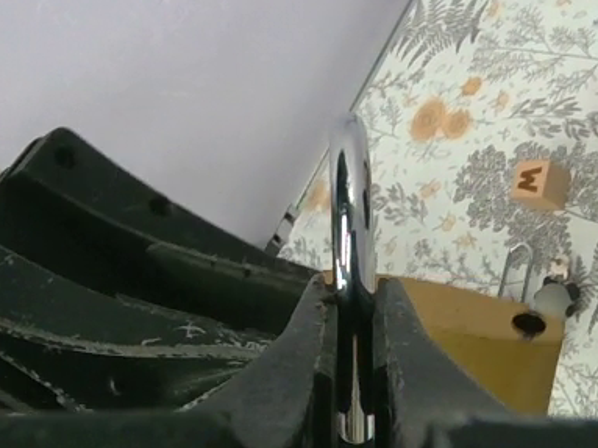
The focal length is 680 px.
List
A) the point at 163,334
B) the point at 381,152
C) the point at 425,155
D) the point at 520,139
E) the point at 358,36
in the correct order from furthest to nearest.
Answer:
the point at 358,36 → the point at 381,152 → the point at 425,155 → the point at 520,139 → the point at 163,334

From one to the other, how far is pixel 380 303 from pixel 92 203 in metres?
0.114

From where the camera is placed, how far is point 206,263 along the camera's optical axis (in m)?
0.204

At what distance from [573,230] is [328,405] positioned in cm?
44.0

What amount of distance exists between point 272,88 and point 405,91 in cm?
17.9

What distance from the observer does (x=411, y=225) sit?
0.615 metres

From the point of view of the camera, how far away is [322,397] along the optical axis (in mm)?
86

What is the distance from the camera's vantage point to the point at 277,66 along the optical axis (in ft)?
2.594

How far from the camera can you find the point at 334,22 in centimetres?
79.9

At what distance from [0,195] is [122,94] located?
1.800ft

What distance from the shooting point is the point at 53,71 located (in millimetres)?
695

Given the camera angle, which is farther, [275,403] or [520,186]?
[520,186]

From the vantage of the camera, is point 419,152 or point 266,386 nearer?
point 266,386

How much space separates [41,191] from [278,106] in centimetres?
62.2

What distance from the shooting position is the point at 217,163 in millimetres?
806

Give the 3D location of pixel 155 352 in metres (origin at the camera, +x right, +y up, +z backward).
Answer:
(-0.038, -0.034, -0.185)

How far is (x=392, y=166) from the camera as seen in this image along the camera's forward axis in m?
0.664

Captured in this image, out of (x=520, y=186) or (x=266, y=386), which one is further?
(x=520, y=186)

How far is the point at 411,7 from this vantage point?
0.749 meters

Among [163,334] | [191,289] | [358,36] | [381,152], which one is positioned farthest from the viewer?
[358,36]

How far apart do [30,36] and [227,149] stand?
9.36 inches

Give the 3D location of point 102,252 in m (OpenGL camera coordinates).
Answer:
(-0.059, -0.008, -0.213)

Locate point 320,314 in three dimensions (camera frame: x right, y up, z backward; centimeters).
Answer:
(0.4, -1.6, -11.8)
